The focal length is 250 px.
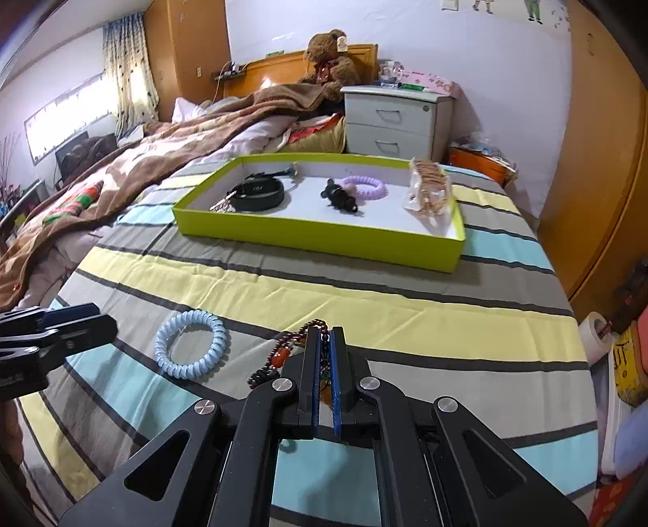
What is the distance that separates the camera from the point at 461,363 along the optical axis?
128mm

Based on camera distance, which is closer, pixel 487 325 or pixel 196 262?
pixel 487 325

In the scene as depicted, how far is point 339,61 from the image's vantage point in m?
0.873

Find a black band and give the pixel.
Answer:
(259, 195)

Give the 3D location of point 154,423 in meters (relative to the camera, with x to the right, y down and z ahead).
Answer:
(-0.104, 0.094, 0.107)

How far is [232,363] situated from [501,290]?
206mm

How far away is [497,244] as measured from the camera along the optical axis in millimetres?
202

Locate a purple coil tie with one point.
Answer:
(365, 189)

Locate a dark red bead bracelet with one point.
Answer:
[284, 357]

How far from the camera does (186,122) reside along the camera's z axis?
1.145m

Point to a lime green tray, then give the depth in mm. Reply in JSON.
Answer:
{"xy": [316, 239], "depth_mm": 195}

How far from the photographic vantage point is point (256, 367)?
138 mm

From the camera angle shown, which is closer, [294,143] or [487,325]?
[487,325]

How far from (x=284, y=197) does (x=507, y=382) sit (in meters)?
0.274

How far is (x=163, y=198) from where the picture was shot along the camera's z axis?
0.327m

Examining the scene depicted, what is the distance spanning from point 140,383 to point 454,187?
389mm

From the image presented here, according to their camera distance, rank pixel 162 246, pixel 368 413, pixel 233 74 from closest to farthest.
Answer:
pixel 368 413, pixel 162 246, pixel 233 74

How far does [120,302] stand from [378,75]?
1.438 metres

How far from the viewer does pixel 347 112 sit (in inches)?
34.99

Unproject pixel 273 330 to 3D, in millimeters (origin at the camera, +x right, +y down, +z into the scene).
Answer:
(-31, 38, 157)

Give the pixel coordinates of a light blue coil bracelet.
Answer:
[190, 349]

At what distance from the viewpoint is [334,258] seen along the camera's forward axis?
201 mm

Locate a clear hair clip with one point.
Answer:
[429, 191]
